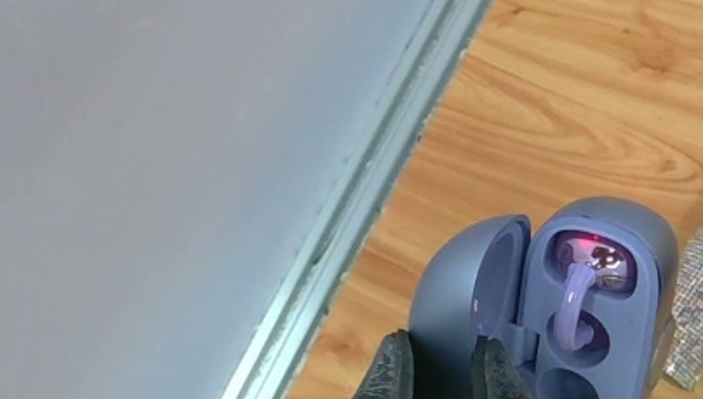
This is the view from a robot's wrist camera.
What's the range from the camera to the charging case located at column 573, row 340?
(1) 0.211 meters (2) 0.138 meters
(2)

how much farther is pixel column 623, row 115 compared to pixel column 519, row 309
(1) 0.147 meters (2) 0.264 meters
(2)

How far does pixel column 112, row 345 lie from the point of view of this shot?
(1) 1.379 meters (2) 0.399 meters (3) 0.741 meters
(2)

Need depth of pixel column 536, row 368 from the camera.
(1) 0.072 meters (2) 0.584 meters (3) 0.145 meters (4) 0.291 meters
(3)

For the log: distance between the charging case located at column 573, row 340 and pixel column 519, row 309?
0.013 meters

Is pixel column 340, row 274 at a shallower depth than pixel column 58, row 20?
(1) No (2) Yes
(1)

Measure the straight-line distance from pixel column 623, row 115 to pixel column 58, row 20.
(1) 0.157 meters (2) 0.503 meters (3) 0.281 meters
(3)

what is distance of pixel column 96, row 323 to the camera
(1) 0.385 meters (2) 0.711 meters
(1)

